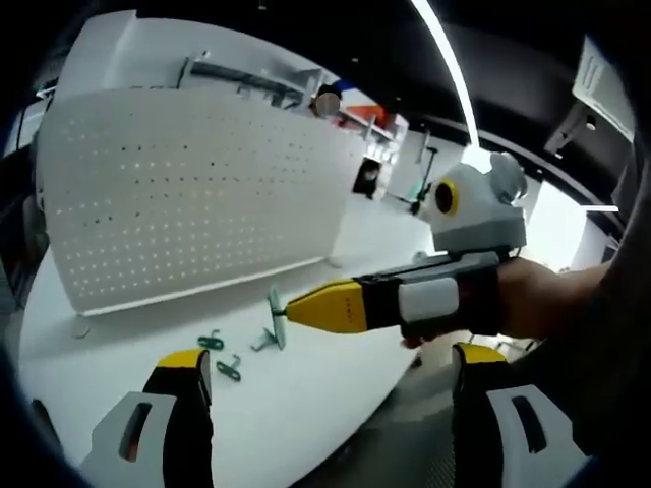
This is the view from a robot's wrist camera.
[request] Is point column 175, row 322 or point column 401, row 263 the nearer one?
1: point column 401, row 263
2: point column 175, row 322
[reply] 2
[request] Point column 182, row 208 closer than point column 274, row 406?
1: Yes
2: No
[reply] 2
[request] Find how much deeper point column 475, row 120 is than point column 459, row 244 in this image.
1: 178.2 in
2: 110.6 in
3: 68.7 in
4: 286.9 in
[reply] 2
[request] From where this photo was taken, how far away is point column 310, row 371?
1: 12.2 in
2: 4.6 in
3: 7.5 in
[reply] 1
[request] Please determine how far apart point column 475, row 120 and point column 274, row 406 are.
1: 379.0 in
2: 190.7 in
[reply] 2
